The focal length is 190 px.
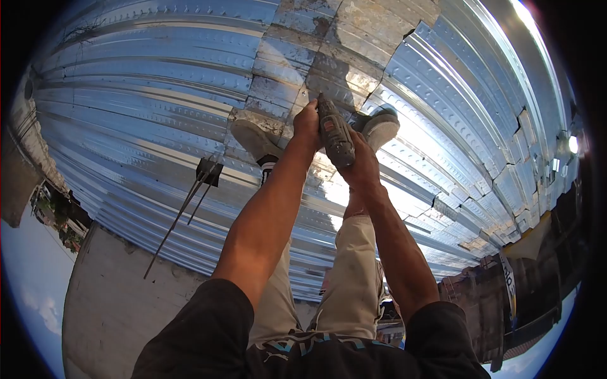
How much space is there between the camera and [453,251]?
48.09 inches

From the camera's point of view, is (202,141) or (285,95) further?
(202,141)

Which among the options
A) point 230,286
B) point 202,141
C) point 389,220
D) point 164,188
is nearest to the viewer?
point 230,286

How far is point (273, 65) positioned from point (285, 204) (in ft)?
1.41

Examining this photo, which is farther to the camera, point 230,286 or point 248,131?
point 248,131

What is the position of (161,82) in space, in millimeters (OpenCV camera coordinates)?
(-535, -468, 533)

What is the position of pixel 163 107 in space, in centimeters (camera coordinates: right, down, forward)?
(-53.6, -37.1, 58.7)

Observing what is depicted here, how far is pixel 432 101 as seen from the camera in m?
0.47

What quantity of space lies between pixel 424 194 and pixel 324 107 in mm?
766

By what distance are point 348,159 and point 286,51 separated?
0.37m

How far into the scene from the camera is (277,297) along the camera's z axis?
1.316 ft

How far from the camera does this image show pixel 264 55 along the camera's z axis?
0.44m

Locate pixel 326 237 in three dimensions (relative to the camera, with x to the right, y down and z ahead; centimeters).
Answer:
(19.3, 23.7, 117.2)

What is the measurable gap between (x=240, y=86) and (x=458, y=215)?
1.33 m

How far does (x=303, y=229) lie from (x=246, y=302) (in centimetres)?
95.9

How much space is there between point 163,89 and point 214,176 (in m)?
0.48

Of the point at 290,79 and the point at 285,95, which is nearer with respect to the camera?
the point at 290,79

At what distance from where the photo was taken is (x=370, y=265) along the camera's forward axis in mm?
438

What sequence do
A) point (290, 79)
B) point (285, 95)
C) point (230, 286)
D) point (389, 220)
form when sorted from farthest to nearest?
1. point (285, 95)
2. point (290, 79)
3. point (389, 220)
4. point (230, 286)

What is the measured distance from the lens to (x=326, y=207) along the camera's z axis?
1.04 meters

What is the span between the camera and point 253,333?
0.36 meters

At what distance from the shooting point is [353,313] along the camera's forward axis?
0.40 meters

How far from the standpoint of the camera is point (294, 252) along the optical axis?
1.52m
